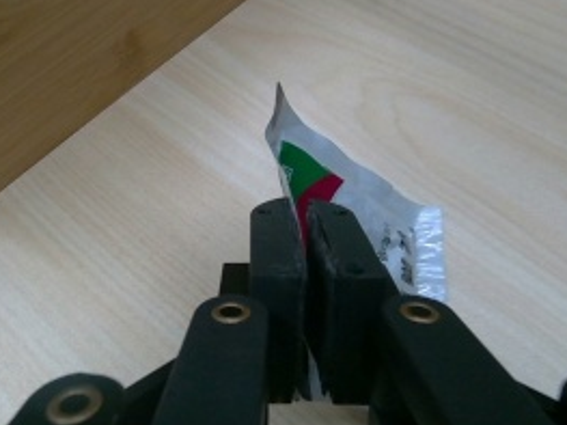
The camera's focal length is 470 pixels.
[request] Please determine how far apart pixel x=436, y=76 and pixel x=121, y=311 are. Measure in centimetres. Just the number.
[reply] 14.7
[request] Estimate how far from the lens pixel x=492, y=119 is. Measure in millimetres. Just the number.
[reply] 180
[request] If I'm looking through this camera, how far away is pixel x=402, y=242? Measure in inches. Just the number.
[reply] 5.8
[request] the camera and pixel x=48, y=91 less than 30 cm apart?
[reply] yes
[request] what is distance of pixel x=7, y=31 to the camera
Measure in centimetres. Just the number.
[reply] 12.7
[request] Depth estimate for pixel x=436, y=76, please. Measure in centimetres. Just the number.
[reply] 18.9
